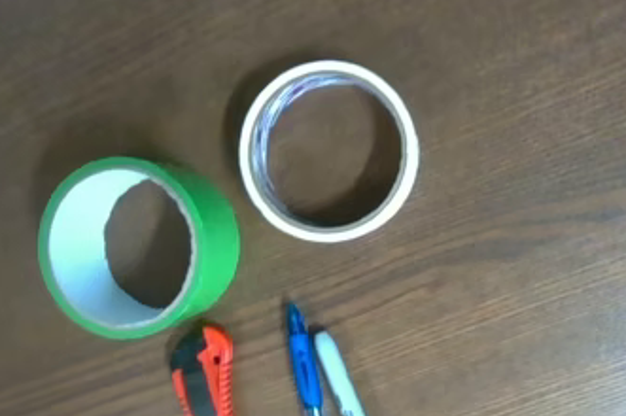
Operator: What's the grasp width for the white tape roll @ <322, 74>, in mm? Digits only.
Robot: 91
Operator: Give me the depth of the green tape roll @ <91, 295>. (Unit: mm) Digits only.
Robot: 323
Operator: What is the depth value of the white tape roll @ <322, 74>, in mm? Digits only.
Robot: 314
